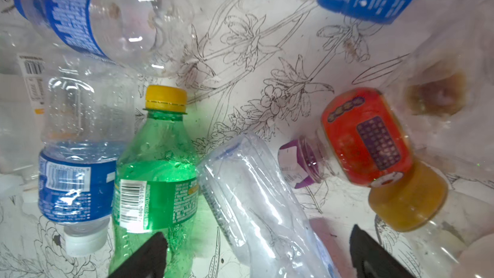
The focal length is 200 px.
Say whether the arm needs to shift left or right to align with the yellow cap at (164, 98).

Going by the photo, left.

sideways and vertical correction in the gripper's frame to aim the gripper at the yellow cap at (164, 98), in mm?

Go 71 millimeters to the left and 40 millimeters up.

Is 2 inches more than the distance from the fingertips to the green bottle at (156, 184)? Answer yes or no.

no

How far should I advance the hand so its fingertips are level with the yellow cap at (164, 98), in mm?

The yellow cap at (164, 98) is 81 millimeters ahead.

